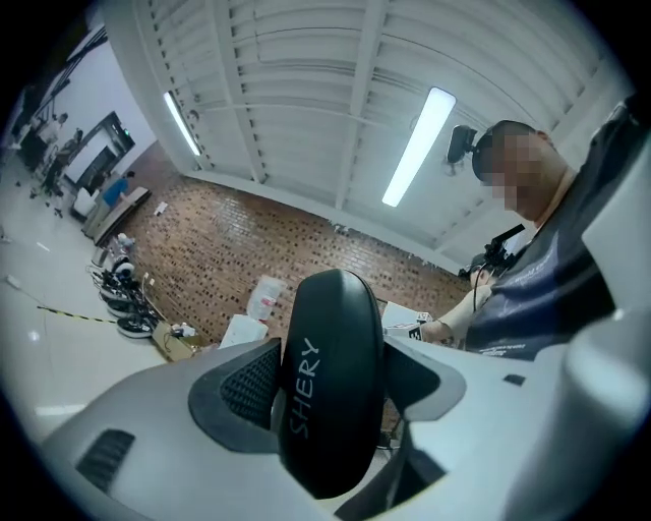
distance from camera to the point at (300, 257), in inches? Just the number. 80.3
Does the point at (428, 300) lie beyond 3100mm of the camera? no
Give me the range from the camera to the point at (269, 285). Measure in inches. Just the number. 63.9
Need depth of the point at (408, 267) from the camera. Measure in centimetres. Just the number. 214.8
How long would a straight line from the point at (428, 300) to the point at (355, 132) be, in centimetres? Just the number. 232.7
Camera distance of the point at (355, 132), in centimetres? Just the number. 126.9
